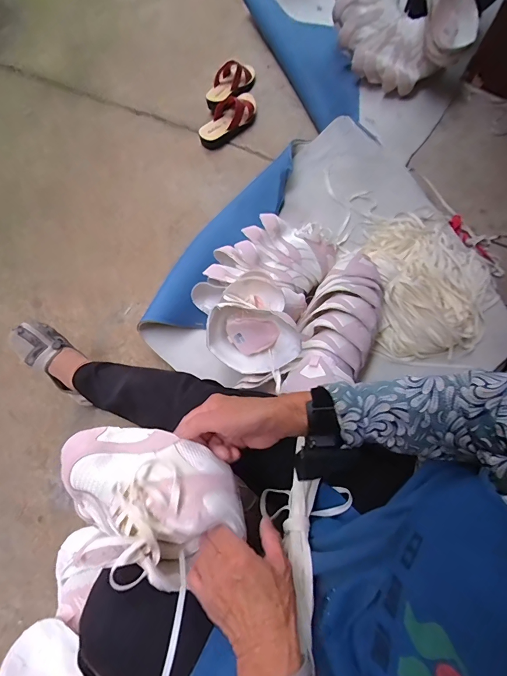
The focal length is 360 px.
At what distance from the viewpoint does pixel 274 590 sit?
330 millimetres

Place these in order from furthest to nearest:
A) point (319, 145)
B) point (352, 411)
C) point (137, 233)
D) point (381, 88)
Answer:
point (381, 88) → point (319, 145) → point (137, 233) → point (352, 411)

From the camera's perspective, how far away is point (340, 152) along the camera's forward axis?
1.071m

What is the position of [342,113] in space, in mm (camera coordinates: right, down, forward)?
(285, -719, 1161)

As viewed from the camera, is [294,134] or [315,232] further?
[294,134]

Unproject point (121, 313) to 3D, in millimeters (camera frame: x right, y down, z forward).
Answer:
(-331, -62, 907)

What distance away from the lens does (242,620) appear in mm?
320

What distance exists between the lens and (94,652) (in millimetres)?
360

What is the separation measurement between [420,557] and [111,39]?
1.777m

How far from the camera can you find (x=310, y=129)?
1139 mm

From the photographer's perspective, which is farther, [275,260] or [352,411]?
[275,260]

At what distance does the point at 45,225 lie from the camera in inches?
38.78

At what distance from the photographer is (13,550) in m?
0.730

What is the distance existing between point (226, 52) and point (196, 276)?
962 mm

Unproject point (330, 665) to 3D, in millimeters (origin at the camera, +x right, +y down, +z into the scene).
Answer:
(76, 322, 356)

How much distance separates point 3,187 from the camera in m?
1.039

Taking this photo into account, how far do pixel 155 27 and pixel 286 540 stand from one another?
169.3cm

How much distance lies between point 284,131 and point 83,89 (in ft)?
2.218

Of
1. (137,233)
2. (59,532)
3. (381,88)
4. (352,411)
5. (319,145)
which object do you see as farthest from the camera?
(381,88)

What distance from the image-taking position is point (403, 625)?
0.293 metres

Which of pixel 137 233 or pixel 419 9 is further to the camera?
pixel 419 9

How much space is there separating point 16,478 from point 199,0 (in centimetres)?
163.0

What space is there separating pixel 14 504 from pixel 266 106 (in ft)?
4.235
